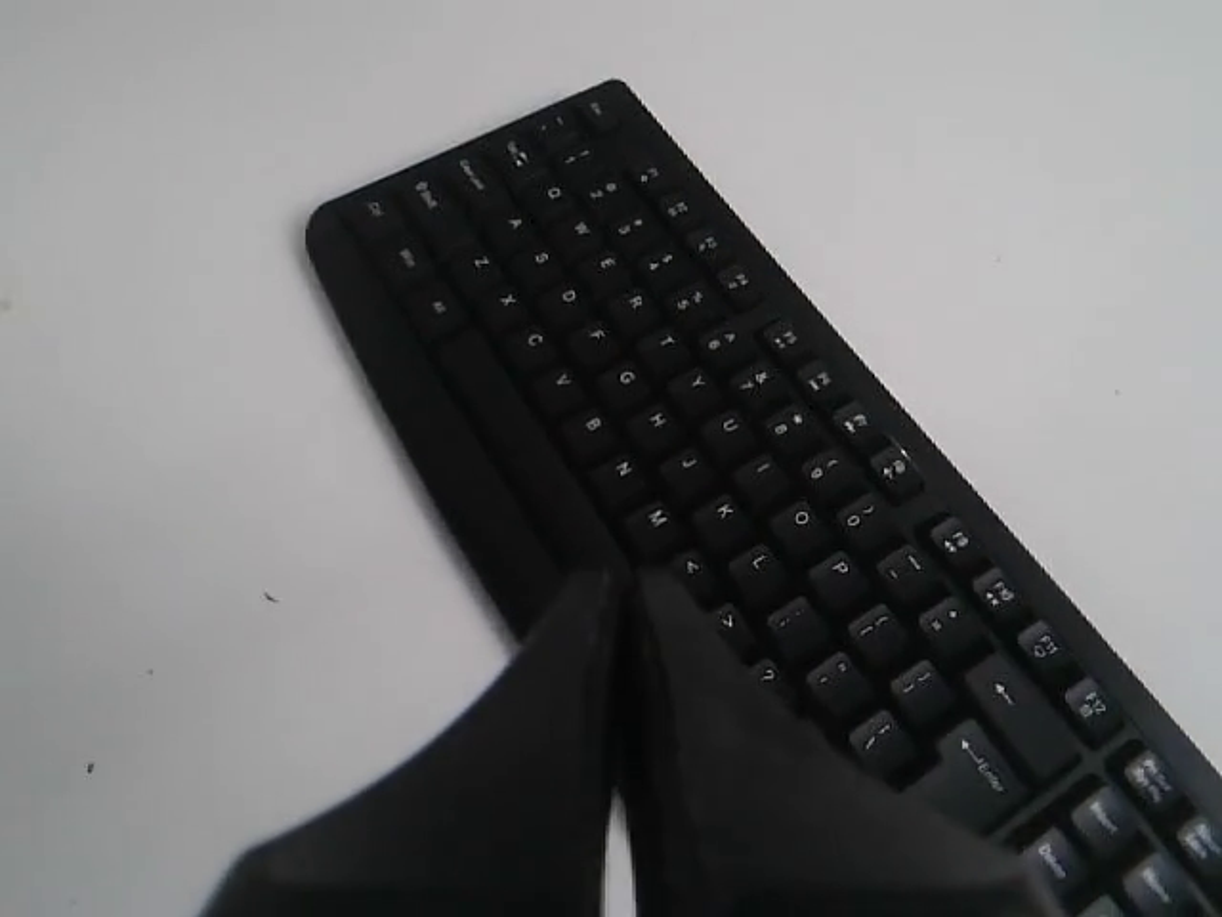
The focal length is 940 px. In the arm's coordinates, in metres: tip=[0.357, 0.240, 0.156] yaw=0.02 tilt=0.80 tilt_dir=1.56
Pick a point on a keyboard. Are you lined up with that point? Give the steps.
Keyboard: at (613, 390)
Where the gripper would land, going straight down: (579, 784)
Error right in the image: about 0.007 m
Error up in the image: about 0.120 m
Image right, in the arm's axes = (cos(yaw), sin(yaw)) = (cos(0.02), sin(0.02)) = (1.000, 0.020)
Image up, in the arm's axes = (-sin(yaw), cos(yaw)) = (-0.020, 1.000)
Move = error right * image right + error up * image up = 0.007 * (1.000, 0.020) + 0.120 * (-0.020, 1.000) = (0.005, 0.120) m
Target = tip + move = (0.357, 0.240) + (0.005, 0.120) = (0.362, 0.360) m
Distance to move = sqrt(0.005^2 + 0.120^2) = 0.120 m
Lined up (within 0.02 m)? 0.120 >= 0.02, so no
